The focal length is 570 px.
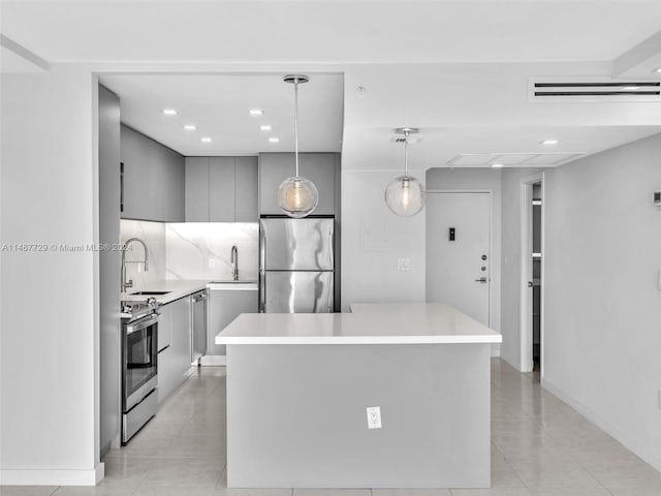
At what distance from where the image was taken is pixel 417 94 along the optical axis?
317 centimetres

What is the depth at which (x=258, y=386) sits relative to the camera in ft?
10.8

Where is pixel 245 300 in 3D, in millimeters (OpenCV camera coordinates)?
(-935, 572, 6262)

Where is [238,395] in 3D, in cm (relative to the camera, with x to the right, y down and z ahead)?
(-53, 85, 329)

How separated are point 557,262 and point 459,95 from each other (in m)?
2.53

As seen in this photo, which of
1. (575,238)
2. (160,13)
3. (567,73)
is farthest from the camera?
(575,238)

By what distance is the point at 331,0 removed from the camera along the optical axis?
7.73 ft

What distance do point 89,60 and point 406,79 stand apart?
69.6 inches

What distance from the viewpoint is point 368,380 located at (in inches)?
130

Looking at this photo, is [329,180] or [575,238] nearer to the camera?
[575,238]

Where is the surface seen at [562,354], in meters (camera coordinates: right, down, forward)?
(2.03, 0.94, 5.00)

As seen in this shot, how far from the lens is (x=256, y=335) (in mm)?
3193

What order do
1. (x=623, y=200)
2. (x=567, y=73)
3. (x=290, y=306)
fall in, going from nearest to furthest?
(x=567, y=73) → (x=623, y=200) → (x=290, y=306)

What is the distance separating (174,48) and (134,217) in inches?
93.5

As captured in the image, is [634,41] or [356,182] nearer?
[634,41]

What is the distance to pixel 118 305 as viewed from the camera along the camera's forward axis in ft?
12.2

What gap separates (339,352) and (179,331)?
8.33 feet

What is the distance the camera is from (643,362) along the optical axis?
145 inches

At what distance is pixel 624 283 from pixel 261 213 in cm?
357

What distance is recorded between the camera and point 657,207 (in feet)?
11.6

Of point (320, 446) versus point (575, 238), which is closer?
point (320, 446)

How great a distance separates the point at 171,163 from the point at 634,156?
427 centimetres

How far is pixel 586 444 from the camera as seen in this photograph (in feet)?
12.8
